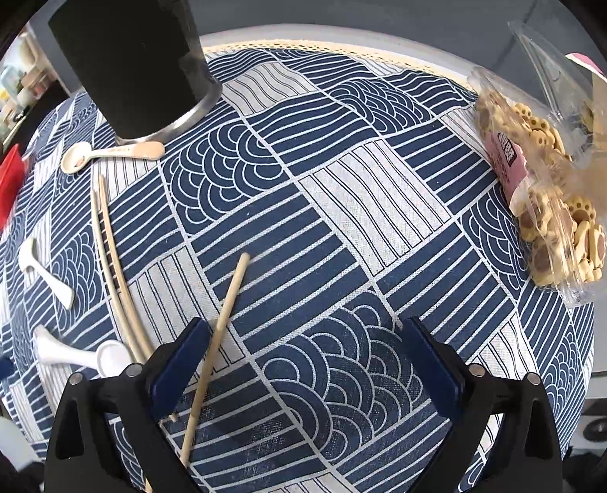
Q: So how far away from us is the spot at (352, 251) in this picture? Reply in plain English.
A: Depth: 12.4 centimetres.
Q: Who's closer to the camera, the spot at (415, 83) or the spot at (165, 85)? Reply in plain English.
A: The spot at (165, 85) is in front.
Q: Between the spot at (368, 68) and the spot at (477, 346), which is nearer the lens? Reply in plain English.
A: The spot at (477, 346), it seems.
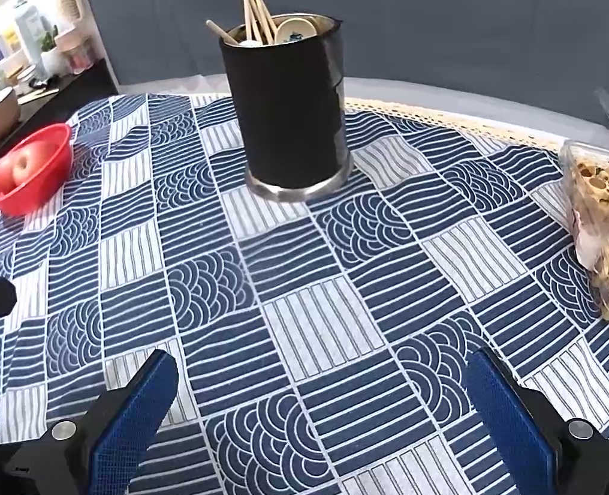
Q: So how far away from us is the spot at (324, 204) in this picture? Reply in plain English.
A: Depth: 35.5 centimetres.
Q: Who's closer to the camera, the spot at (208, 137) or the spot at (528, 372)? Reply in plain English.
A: The spot at (528, 372) is in front.
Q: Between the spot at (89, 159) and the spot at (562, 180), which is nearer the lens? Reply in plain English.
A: The spot at (562, 180), it seems.
